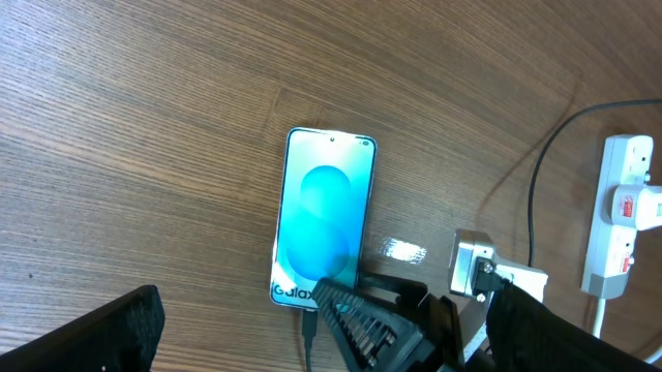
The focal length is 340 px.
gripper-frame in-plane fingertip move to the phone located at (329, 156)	left: 0.1 cm / down: 2.2 cm
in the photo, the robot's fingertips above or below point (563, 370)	above
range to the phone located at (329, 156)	26.2 cm
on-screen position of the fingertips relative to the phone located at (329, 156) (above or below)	below
